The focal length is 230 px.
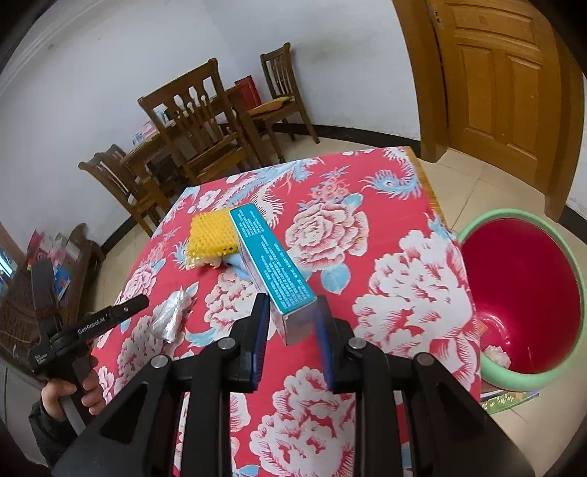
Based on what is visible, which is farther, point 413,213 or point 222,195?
point 222,195

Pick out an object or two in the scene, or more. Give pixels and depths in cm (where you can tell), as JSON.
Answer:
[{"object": "packet", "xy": [170, 319], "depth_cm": 26.1}, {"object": "net", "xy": [211, 235]}]

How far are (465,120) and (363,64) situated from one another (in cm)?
73.1

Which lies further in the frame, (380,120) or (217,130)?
(380,120)

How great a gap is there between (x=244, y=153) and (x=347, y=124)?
0.890 m

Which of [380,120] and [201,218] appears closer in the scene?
[201,218]

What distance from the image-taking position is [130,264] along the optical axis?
162.6 centimetres

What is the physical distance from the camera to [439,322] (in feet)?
0.529

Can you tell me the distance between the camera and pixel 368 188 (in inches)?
12.56

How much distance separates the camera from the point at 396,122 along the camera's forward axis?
1.192 metres

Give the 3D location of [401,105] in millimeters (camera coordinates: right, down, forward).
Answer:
(669, -838, 1070)

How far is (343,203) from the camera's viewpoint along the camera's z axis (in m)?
0.311

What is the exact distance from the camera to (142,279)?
0.363 metres

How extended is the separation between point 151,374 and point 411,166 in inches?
15.46

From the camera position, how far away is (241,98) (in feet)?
3.718

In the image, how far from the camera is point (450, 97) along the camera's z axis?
91.2 cm

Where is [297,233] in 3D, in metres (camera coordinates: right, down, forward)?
(0.007, -0.012, 0.302)

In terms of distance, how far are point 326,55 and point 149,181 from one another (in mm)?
1415
